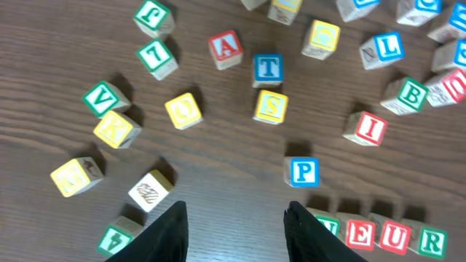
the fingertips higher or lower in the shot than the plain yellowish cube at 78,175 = lower
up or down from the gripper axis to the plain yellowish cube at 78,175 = down
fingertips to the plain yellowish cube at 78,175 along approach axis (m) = 0.126
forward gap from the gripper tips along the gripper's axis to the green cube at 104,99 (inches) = 6.5
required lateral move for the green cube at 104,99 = left
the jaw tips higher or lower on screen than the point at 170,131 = lower
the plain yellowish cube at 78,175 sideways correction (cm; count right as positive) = -16.0
